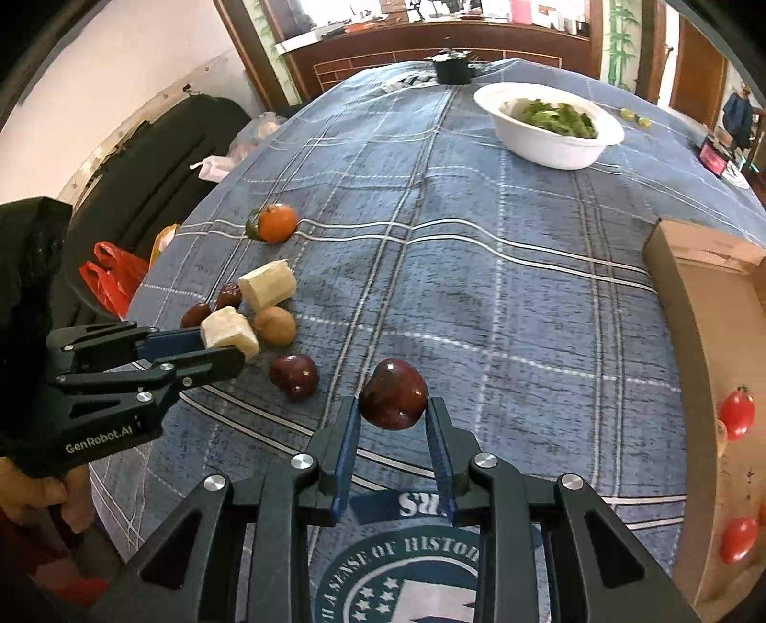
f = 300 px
Q1. The dark red round fruit seen at 394,395 — how wide is it in reality? No need to be exact. Say it as you would aloud.
A1. Twenty-six millimetres

Q2. Farther one, the brown round fruit seen at 274,325 or the dark red round fruit seen at 394,395?
A2. The brown round fruit

Q3. Please determine how far apart the brown round fruit seen at 274,325 and the dark red round fruit seen at 394,395 are. No need to be exact. Say it as you would aloud.
A3. One hundred millimetres

